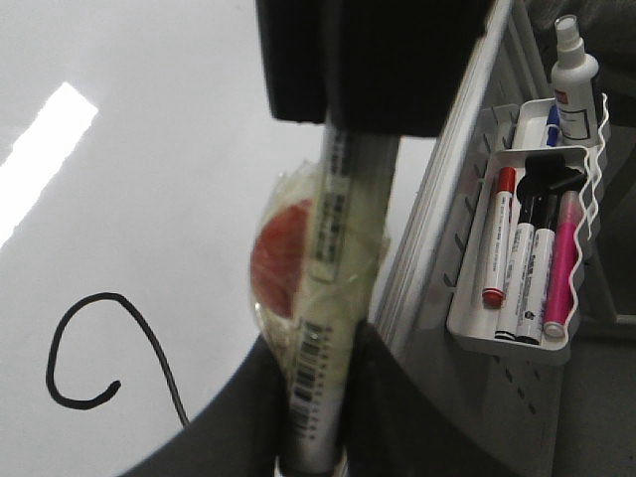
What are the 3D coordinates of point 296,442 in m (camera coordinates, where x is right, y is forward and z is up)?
(-0.004, 0.089, -0.041)

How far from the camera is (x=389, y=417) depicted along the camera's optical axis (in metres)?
0.075

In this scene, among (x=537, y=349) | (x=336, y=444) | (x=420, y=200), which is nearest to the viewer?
(x=336, y=444)

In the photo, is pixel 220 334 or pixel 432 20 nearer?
pixel 432 20

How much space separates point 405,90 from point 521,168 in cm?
44.2

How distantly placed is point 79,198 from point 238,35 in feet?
0.431

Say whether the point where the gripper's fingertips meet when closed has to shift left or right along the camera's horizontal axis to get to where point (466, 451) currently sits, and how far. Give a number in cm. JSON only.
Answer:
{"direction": "right", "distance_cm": 2.1}

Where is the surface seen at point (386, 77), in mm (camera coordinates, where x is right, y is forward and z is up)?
(10, 71, 20)

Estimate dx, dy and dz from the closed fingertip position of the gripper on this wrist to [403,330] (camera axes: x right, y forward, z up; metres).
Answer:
(0.040, 0.110, -0.018)

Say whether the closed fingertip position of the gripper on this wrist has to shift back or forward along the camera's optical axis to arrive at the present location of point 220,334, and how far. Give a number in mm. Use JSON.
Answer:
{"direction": "forward", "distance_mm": 90}

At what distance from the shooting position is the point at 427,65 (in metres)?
0.070

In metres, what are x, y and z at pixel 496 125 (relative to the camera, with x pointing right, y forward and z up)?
(0.189, 0.524, 0.099)

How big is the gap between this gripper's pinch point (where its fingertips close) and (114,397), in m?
0.109

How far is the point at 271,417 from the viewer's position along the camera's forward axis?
76 mm

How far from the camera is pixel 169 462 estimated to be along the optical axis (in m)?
0.062

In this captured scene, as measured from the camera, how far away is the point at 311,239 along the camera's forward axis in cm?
8.3

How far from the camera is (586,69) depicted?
453mm

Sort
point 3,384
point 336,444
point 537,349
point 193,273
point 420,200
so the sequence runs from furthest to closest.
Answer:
point 537,349 > point 420,200 > point 193,273 > point 3,384 > point 336,444

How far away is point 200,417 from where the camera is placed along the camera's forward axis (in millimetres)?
74

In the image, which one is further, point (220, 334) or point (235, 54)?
point (235, 54)

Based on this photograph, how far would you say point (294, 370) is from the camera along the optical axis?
0.087m

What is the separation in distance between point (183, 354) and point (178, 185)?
0.079 meters

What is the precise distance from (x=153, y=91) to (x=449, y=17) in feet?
0.712

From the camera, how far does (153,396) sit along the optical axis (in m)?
0.190

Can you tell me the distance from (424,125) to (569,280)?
13.24 inches

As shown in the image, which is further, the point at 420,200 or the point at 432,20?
the point at 420,200

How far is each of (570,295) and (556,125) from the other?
0.232 metres
